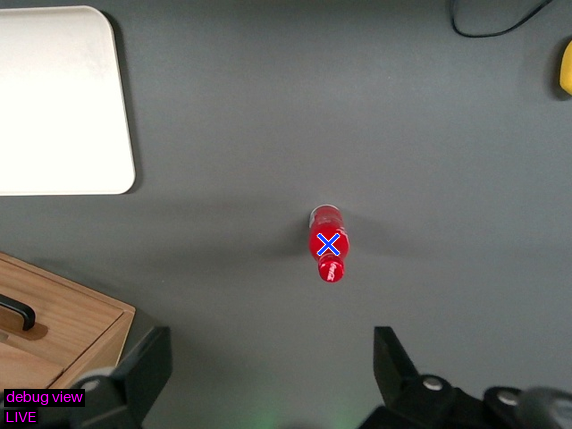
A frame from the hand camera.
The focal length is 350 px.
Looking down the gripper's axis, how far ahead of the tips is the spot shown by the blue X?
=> Roughly 26 centimeters.
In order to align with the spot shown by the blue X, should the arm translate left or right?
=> Right.
